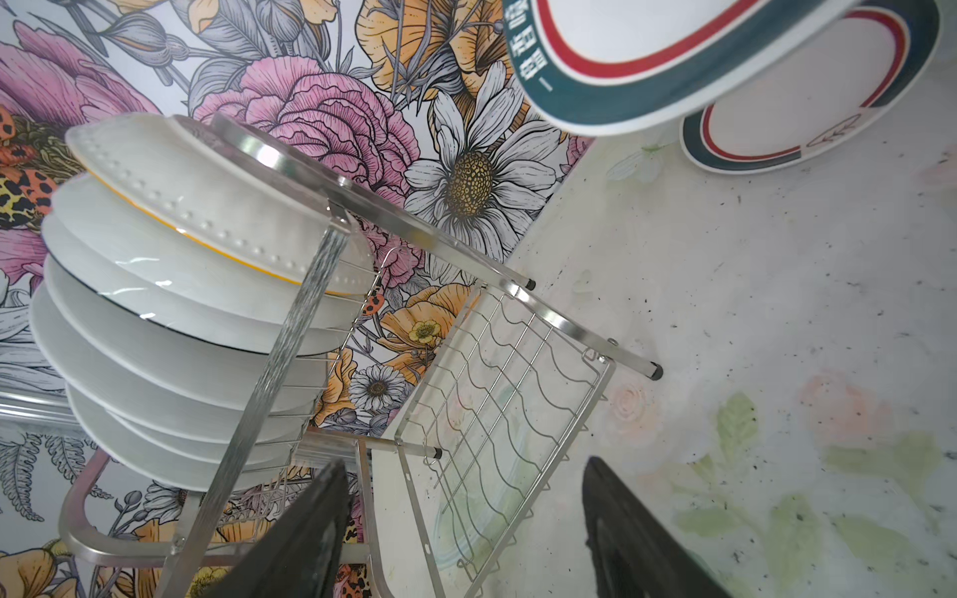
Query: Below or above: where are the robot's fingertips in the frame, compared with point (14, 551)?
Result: Above.
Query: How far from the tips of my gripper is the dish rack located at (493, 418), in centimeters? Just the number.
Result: 43.2
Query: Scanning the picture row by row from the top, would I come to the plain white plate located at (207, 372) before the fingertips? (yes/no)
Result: Yes.
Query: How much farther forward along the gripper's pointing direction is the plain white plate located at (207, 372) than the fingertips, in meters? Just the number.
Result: 0.095
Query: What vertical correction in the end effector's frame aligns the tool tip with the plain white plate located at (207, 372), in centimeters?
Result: down: 4.1
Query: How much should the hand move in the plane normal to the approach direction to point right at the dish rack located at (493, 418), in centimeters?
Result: right: 4.5 and down: 30.0
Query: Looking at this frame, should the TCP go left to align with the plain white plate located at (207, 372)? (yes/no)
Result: Yes.
